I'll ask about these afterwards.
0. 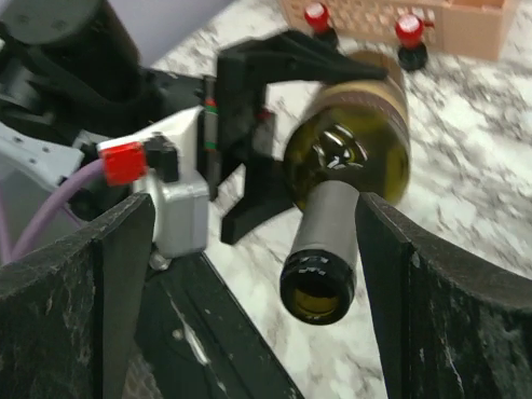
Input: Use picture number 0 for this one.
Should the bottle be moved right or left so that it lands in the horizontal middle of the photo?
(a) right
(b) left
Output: b
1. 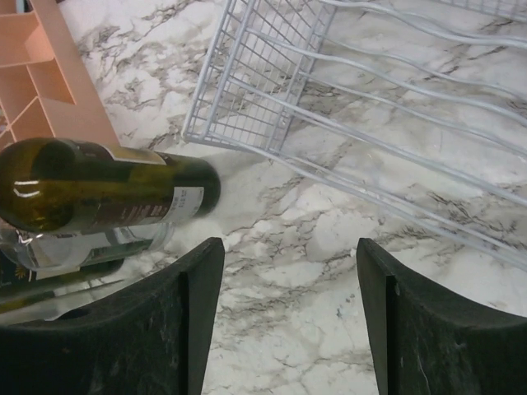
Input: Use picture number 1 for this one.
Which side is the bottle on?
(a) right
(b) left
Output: b
